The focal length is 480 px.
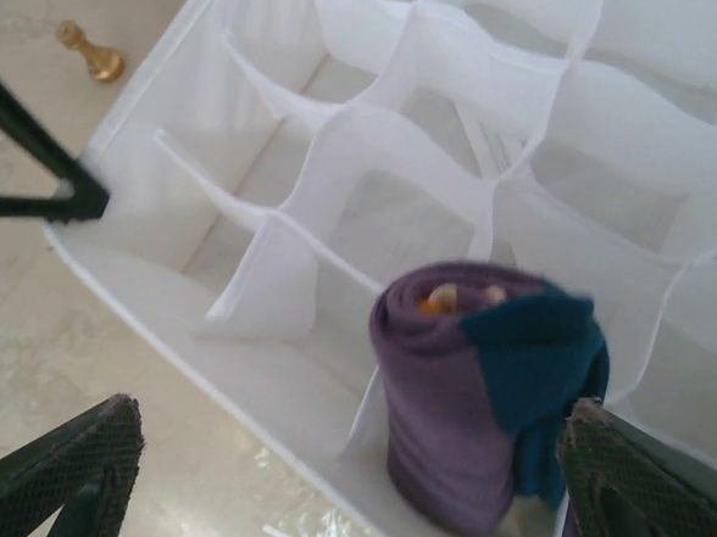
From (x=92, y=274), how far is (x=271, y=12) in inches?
6.69

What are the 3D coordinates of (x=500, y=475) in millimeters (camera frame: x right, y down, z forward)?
(46, 67, 155)

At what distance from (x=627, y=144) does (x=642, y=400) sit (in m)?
0.13

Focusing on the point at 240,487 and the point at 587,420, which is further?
the point at 240,487

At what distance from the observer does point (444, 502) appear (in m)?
0.17

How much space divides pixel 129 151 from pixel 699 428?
0.30m

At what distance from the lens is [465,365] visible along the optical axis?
0.13 metres

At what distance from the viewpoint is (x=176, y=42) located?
227 millimetres

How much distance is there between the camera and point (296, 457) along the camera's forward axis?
162 mm

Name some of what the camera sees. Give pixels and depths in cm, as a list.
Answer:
- white tray [266, 296]: 23.5 cm
- socks [468, 387]: 13.7 cm
- gold pawn [88, 49]: 34.8 cm

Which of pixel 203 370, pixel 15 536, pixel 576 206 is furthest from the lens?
pixel 576 206

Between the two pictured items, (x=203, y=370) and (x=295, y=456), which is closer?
(x=295, y=456)

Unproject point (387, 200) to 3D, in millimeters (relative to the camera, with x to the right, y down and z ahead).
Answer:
(17, -42, 293)

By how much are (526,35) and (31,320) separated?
0.38 meters

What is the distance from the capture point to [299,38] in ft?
0.95

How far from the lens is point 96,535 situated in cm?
7.8

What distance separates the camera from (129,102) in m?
0.23

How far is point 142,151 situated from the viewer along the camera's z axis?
0.783 feet
